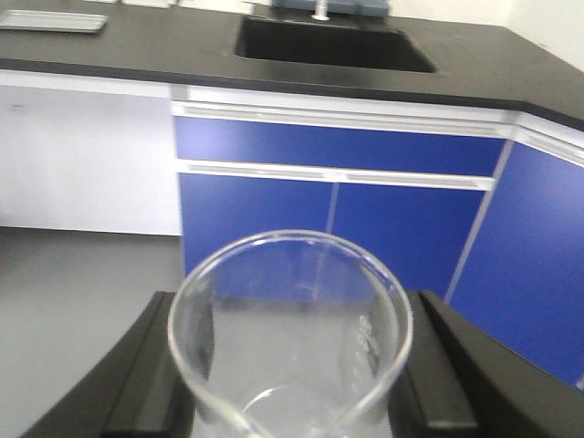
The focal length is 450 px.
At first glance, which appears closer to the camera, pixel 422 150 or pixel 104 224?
pixel 422 150

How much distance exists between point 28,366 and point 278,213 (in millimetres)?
755

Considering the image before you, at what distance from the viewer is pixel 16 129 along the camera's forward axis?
54.06 inches

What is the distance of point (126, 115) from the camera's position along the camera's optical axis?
135.4 centimetres

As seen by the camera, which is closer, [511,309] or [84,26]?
[84,26]

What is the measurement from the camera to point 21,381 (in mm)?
1136

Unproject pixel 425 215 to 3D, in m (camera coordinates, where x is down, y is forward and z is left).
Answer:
(0.029, 1.163, -0.343)

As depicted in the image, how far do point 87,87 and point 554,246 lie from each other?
3.629 ft

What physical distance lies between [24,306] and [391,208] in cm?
109.1

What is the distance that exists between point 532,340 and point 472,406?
1.308m

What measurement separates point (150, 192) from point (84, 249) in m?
0.307

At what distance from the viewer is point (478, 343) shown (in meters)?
0.087

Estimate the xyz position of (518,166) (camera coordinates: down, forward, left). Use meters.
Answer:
(-0.089, 1.056, -0.526)

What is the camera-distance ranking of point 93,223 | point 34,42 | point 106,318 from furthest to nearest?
point 93,223
point 106,318
point 34,42

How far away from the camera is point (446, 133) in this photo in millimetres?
1040

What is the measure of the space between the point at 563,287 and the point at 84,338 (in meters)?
1.243

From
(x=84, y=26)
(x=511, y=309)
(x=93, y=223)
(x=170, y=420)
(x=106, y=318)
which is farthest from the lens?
(x=93, y=223)

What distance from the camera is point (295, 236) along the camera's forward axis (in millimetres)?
119

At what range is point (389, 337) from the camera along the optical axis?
3.90 inches

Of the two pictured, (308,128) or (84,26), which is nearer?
(308,128)

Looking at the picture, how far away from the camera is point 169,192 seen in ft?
4.949

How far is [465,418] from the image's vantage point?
3.08 inches

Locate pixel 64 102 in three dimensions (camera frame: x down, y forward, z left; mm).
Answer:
(-298, 1327, 663)
